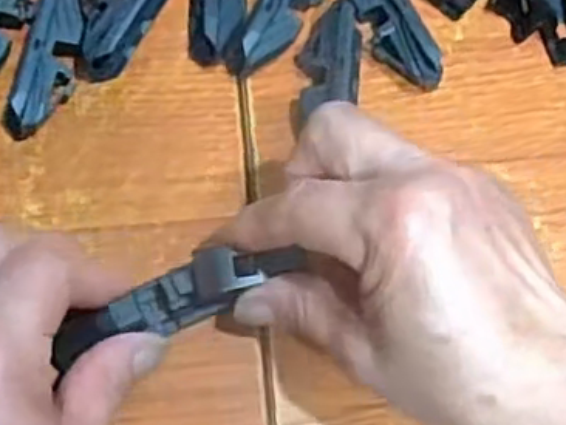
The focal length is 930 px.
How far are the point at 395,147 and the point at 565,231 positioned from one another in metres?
0.11

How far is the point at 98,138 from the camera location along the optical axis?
381 millimetres

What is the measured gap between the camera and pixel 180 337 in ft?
1.16

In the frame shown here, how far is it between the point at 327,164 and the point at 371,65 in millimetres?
99

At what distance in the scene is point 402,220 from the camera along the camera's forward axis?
0.27 meters

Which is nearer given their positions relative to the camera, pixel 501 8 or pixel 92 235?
pixel 92 235

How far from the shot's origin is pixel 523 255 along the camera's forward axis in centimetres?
29.2

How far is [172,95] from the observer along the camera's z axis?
0.39m

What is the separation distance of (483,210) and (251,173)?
0.12m

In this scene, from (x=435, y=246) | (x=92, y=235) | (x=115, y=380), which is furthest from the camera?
(x=92, y=235)

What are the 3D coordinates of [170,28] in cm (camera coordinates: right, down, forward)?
(-4.9, -8.0, 40.1)

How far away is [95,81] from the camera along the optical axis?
38.8cm

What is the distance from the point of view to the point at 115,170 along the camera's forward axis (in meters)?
0.38

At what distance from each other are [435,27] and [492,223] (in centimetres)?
14.6

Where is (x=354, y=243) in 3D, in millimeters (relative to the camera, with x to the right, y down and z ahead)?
(22, 9, 285)

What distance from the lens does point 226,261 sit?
1.098 feet

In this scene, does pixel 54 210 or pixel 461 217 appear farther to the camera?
pixel 54 210

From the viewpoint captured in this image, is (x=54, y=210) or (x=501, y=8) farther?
(x=501, y=8)

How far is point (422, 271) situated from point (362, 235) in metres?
0.02

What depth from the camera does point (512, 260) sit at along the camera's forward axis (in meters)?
0.29

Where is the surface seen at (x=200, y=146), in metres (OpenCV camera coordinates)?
(-0.034, -0.027, 0.381)

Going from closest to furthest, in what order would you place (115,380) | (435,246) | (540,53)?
(435,246)
(115,380)
(540,53)

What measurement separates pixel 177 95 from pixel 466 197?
0.495 feet
